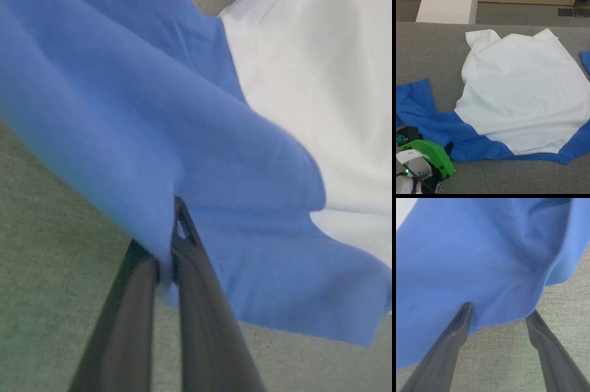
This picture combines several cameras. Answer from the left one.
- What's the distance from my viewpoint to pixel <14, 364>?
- 9.6 centimetres.
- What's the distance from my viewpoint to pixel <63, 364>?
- 10.8 centimetres.
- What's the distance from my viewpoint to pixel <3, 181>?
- 8.7 centimetres.
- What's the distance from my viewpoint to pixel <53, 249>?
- 10.1 centimetres.
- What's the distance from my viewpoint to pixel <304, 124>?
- 16.5 centimetres.
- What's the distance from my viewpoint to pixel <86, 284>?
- 11.1 centimetres.
